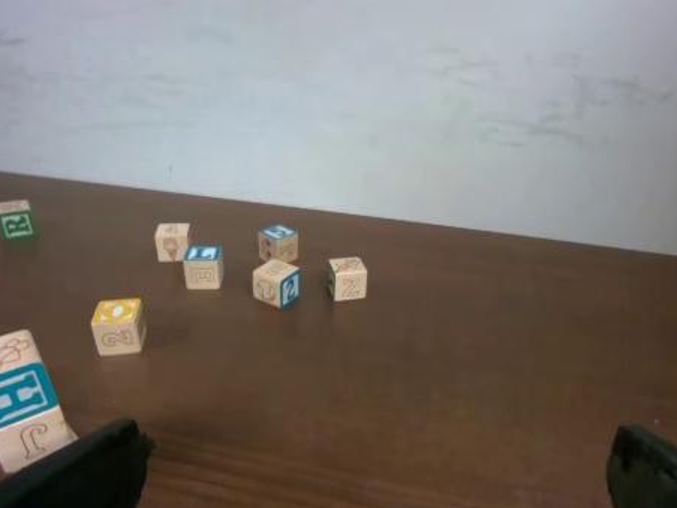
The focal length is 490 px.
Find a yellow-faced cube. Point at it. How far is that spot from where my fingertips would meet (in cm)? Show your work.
Where the fingertips would meet: at (373, 446), depth ≈ 9.5 cm
Yellow-faced cube: at (119, 325), depth ≈ 35.7 cm
Ahead = object depth - fingertip depth = 35.7 - 9.5 = 26.2 cm
Right of the fingertips ≈ -18.8 cm
Down from the fingertips ≈ 0.8 cm
Distance = √(ahead² + right² + down²) = √(26.2² + (-18.8)² + 0.8²) = 32.3 cm
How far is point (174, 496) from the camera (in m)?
0.27
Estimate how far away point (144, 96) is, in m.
0.60
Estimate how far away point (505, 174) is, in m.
0.59
